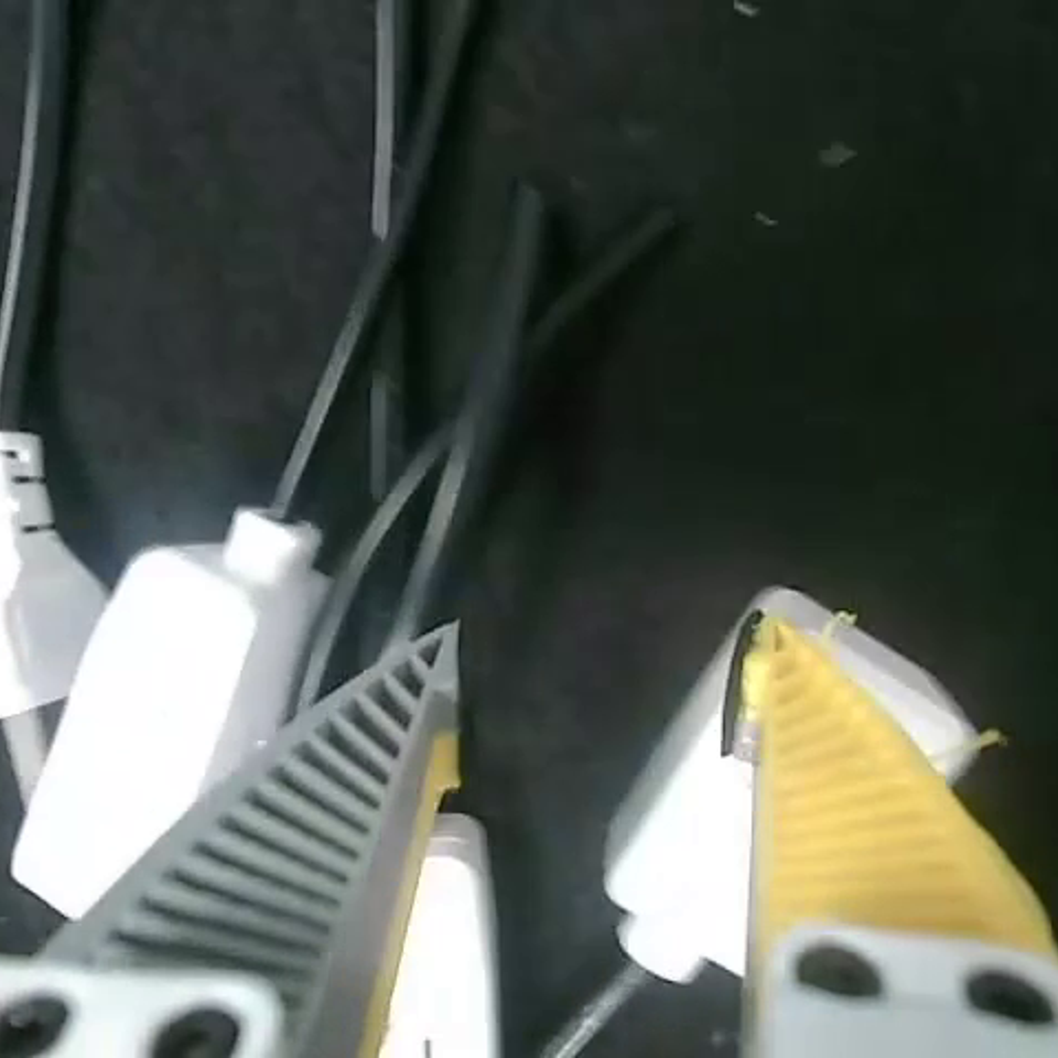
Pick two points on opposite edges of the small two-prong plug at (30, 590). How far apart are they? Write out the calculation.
Actual size: about 3.8 cm
Edges: (26, 711), (37, 438)
Size in pixels = sqrt((37 - 26)^2 + (711 - 438)^2) = 273 px
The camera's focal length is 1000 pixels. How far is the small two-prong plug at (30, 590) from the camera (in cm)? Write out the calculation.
Distance from the camera = focal length * actual size / size in pixels = 1000 * 3.8 / 273 = 13.9 cm
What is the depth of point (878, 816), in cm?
9.2
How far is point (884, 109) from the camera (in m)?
0.130
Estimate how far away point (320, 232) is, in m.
0.137
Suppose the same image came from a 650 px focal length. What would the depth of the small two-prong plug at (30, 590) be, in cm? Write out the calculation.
Distance from the camera = focal length * actual size / size in pixels = 650 * 3.8 / 273 = 9.0 cm
